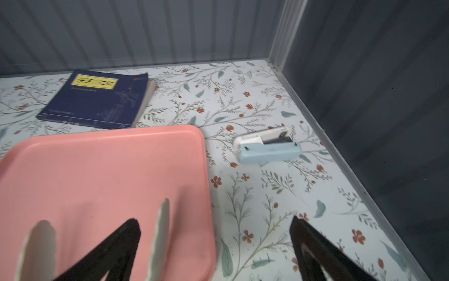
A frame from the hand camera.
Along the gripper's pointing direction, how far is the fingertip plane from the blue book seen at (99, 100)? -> 24.8 centimeters
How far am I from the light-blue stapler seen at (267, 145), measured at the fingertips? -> 17.5 centimeters
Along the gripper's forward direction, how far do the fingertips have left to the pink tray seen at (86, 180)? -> 11.4 centimeters
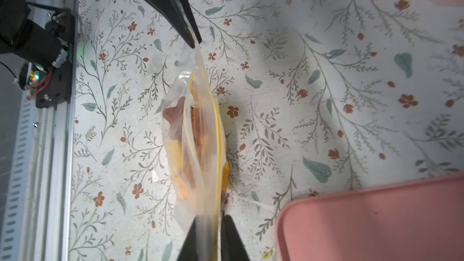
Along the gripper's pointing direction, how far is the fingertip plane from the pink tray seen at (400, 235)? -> 5.1 centimeters
